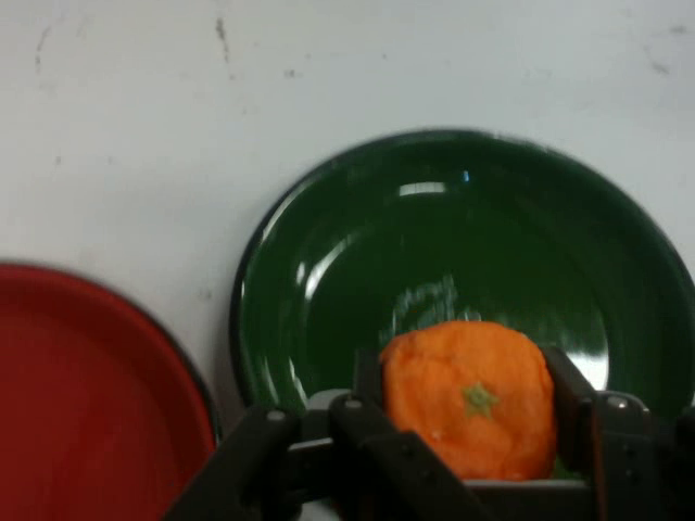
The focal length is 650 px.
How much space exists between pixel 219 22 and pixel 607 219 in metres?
0.265

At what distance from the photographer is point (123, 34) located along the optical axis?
415 millimetres

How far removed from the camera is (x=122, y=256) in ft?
1.141

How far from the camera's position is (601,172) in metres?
0.376

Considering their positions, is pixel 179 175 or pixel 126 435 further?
pixel 179 175

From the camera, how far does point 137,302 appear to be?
337 mm

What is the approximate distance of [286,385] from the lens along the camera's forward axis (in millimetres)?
307

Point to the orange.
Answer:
(469, 396)

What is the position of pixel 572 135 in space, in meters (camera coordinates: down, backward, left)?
(-0.073, -0.388, -0.132)

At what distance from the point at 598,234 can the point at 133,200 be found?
0.250m

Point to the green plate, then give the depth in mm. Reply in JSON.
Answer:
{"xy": [489, 250], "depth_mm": 347}

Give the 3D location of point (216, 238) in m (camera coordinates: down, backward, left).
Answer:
(-0.012, -0.354, 0.071)

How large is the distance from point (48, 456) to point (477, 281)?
0.220m

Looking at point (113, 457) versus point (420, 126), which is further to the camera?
point (420, 126)

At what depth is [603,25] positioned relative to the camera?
0.427 metres

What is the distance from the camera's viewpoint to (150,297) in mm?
338

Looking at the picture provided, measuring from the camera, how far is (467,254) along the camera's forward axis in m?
0.346

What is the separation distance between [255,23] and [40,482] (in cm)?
29.1

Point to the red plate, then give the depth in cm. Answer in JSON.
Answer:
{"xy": [87, 403], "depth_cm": 30.7}

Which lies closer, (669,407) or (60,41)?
(669,407)
